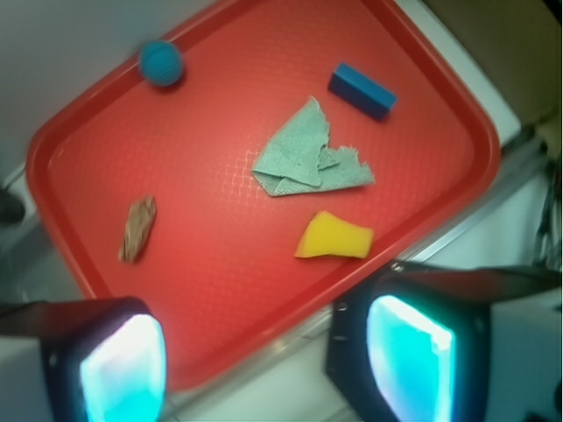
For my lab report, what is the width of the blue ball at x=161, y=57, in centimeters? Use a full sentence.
Width-wise, the blue ball at x=161, y=57 comes in at 3.8 cm.

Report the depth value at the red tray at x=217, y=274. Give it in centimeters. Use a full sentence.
The estimated depth of the red tray at x=217, y=274 from the camera is 26.9 cm.

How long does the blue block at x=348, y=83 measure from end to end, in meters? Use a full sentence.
A ruler laid along the blue block at x=348, y=83 would read about 0.058 m.

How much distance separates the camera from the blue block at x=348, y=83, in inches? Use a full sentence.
The z-distance from the camera to the blue block at x=348, y=83 is 9.9 in.

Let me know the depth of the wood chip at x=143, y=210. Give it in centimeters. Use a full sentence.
The wood chip at x=143, y=210 appears at a camera distance of 26.3 cm.

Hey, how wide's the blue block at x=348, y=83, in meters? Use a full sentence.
The span of the blue block at x=348, y=83 from edge to edge is 0.025 m.

